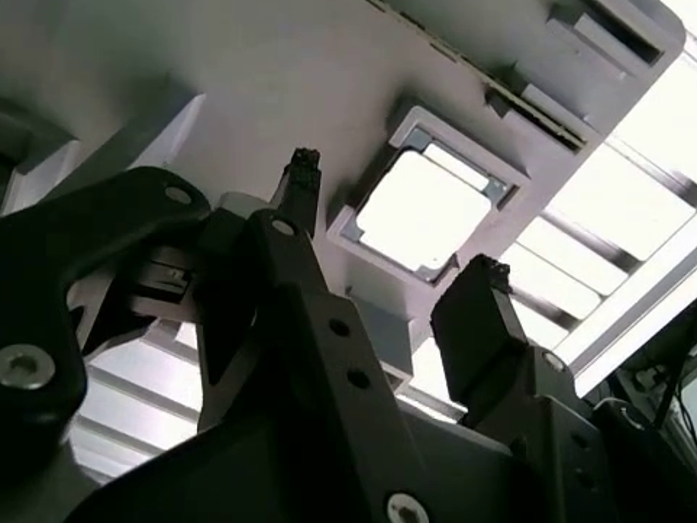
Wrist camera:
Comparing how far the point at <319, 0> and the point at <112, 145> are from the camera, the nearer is the point at <112, 145>.
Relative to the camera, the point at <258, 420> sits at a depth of 7.6 centimetres.
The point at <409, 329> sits 26.8 centimetres from the camera.
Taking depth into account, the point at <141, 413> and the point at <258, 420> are 27.2 centimetres apart.
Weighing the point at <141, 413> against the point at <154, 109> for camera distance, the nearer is the point at <154, 109>.
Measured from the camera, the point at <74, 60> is 21.6 centimetres away.
